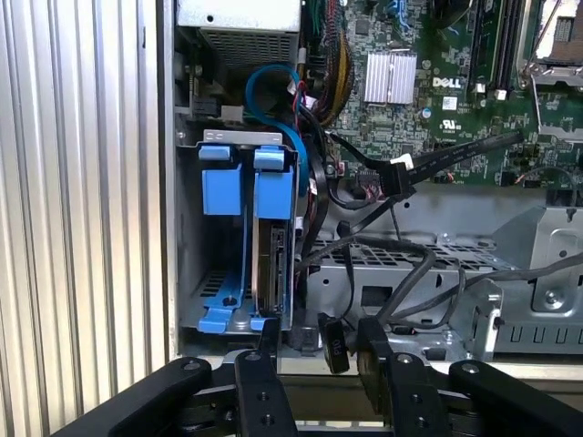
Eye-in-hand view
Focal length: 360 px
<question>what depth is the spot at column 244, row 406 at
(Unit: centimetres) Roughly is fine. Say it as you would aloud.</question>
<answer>Eight centimetres</answer>
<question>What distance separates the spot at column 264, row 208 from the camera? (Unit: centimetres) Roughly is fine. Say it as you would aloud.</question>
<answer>Twenty-one centimetres</answer>
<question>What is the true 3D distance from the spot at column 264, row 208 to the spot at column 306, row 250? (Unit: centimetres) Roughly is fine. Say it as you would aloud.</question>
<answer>Eight centimetres</answer>
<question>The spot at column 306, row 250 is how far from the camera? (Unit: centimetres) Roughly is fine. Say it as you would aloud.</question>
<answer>Twenty-seven centimetres</answer>
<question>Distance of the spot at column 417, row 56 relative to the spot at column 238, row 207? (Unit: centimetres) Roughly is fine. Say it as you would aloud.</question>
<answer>Twenty-three centimetres</answer>
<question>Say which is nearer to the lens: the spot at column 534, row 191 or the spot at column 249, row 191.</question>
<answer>The spot at column 249, row 191</answer>
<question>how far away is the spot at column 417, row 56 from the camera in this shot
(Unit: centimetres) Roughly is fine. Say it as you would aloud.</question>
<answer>Thirty-two centimetres</answer>
